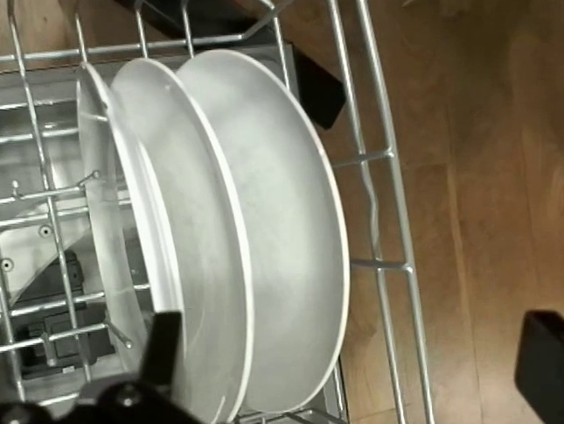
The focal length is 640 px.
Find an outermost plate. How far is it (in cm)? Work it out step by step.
Position in the image: (281, 231)
Endpoints: (243, 54), (310, 402)
Span in pixels = √((310 − 243)² + (402 − 54)²) = 354 px
Actual span ≈ 17.1 cm
Distance = focal length × actual span ÷ span in pixels = 640 × 17.1 ÷ 354 = 30.9 cm
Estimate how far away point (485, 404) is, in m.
1.24
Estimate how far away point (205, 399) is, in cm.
32.1
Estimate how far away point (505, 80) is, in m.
1.20
